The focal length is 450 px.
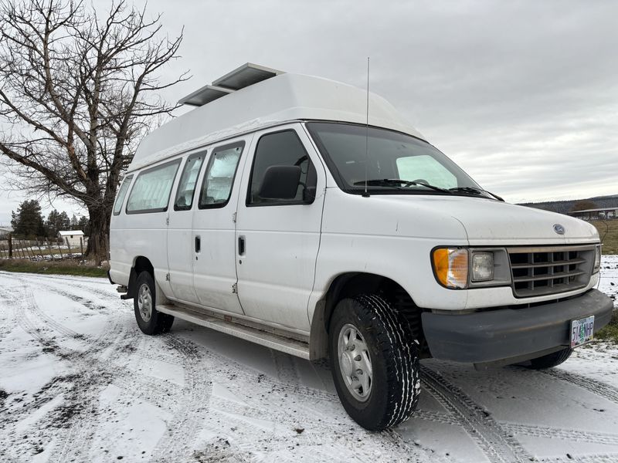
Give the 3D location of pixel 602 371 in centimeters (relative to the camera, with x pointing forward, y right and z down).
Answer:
(394, 256, 122)

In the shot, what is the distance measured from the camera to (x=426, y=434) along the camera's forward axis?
294 cm

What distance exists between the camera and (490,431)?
2.95m

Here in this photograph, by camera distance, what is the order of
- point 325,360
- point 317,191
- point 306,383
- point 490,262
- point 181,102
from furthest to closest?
point 181,102 → point 325,360 → point 306,383 → point 317,191 → point 490,262

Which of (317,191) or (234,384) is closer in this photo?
(317,191)

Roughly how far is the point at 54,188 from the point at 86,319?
17804 mm

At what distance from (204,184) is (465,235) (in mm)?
2976

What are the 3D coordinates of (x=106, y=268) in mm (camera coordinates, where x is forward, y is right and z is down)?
(15766, -7072, 1280)

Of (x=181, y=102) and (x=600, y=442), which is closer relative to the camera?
(x=600, y=442)

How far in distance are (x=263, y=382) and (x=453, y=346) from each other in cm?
201

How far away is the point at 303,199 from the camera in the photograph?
3.39 metres

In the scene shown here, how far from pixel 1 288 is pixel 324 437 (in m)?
12.3

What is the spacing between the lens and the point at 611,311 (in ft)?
10.8

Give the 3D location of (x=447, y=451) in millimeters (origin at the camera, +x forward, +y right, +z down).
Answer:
(2721, 835, 1327)

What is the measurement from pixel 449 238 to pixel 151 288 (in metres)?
4.36

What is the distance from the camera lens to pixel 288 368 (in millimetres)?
4312

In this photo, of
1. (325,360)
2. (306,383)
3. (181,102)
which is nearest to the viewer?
(306,383)

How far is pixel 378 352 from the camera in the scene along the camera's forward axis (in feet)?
9.20

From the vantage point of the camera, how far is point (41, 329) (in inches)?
257

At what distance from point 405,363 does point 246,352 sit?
8.44 ft

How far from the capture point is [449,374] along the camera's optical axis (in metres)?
4.04

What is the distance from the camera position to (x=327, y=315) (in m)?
3.39

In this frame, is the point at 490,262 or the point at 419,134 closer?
the point at 490,262
